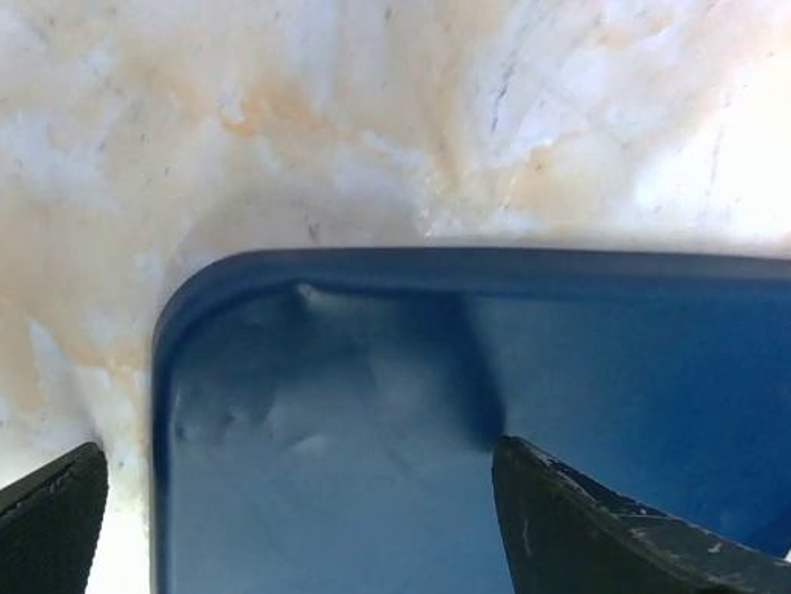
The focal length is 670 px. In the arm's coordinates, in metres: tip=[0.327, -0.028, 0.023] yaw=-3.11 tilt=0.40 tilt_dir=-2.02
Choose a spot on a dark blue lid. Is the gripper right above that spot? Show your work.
Dark blue lid: pixel (375, 508)
Spot straight below the gripper: (299, 455)
Error right in the picture ~ 0.018 m
Error up in the picture ~ -0.018 m
Picture right, in the arm's axes = (cos(yaw), sin(yaw)) = (cos(-3.11), sin(-3.11)) = (-1.000, -0.032)
Picture up, in the arm's axes = (-sin(yaw), cos(yaw)) = (0.032, -1.000)
Move = error right * picture right + error up * picture up = 0.018 * (-1.000, -0.032) + (-0.018) * (0.032, -1.000) = (-0.019, 0.017) m
Goal = tip + move = (0.327, -0.028) + (-0.019, 0.017) = (0.308, -0.011) m
Distance to move = sqrt((-0.019)**2 + 0.017**2) = 0.025 m
Lined up (within 0.02 m)? 0.025 >= 0.02, so no
